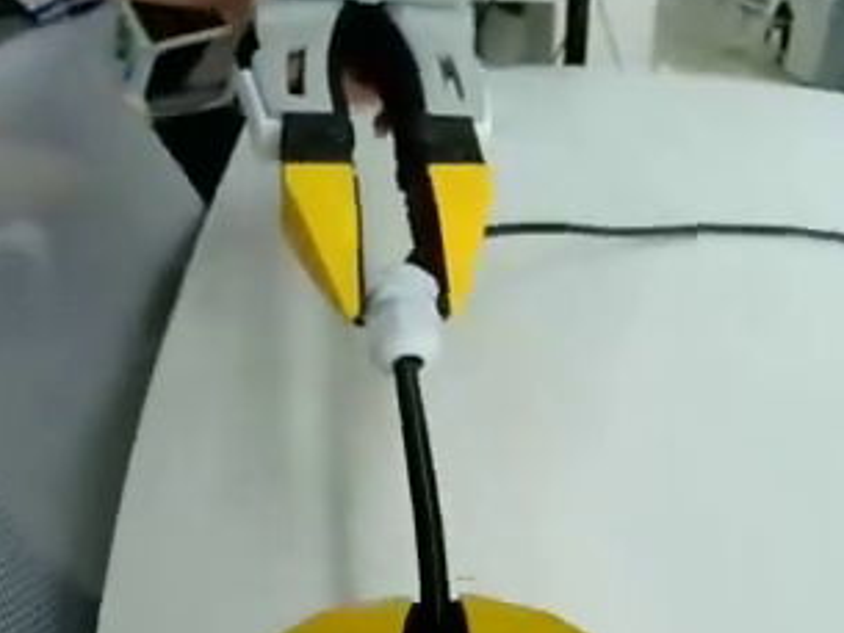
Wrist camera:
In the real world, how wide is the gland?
0.020 meters
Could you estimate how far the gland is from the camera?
0.156 meters
